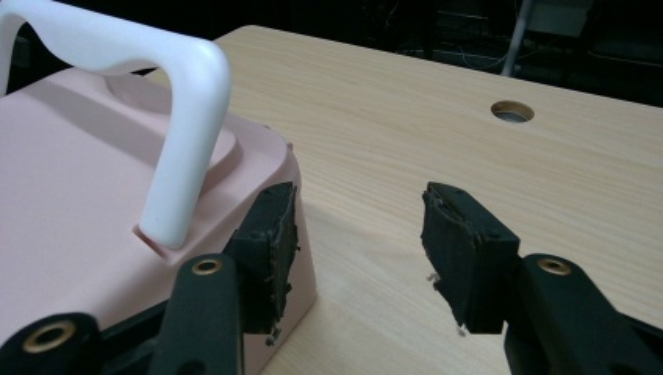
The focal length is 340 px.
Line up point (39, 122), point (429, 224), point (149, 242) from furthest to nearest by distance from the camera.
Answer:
point (39, 122), point (149, 242), point (429, 224)

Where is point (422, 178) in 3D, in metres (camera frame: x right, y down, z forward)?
(0.096, -0.010, 0.350)

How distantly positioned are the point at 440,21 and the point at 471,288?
2442 millimetres

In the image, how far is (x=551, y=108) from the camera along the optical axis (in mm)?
420

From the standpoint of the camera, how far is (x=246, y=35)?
65.2 cm

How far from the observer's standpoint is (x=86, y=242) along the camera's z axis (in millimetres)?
137

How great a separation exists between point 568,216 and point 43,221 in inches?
14.76

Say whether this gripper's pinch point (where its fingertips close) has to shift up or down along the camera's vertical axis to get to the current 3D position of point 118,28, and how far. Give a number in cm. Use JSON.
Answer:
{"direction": "up", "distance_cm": 7.7}

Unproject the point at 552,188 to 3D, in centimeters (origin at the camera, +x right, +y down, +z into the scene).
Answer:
(21.6, 0.0, 32.7)

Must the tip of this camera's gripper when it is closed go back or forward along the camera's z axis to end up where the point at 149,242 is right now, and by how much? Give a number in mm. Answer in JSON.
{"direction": "forward", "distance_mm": 27}

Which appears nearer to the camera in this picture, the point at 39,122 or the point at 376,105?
the point at 39,122

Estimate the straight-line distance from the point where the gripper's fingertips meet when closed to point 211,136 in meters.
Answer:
0.06

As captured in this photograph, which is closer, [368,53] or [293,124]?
[293,124]

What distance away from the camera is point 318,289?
27.2 centimetres

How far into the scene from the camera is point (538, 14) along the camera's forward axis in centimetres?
139.9

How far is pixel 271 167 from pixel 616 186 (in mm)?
342

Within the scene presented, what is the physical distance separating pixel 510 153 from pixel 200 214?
0.34 m

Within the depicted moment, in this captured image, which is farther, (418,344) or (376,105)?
(376,105)

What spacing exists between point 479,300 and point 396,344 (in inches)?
7.32

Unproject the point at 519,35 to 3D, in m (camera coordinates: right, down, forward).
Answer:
(0.828, -0.668, 1.467)

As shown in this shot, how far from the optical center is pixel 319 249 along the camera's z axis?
29.9cm

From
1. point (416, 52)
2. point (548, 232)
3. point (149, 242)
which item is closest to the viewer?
point (149, 242)

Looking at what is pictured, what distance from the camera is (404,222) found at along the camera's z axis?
0.31 m

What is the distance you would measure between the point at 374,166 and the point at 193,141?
0.26 m

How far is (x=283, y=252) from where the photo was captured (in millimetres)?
79

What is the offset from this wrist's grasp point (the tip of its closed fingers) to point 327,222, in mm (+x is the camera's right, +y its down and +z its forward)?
(-11, 24, 207)

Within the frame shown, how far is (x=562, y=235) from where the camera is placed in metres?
0.29
